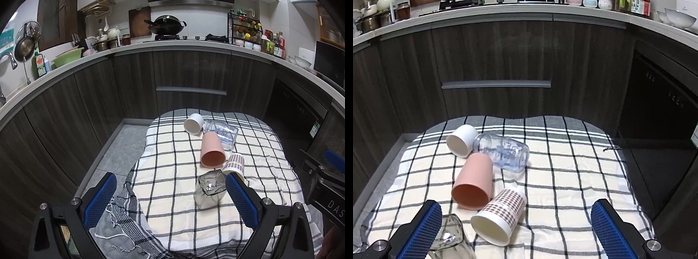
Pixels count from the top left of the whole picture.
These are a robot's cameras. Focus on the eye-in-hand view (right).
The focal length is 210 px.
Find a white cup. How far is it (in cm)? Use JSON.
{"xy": [462, 141], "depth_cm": 49.4}
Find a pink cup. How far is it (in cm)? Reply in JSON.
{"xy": [474, 182], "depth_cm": 36.9}
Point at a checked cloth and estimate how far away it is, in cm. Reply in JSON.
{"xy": [547, 251], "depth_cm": 32.7}
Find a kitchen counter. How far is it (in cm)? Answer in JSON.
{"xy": [513, 9], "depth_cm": 80.4}
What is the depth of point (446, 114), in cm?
122.0
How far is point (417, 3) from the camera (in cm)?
122.4
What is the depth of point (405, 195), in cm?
42.5
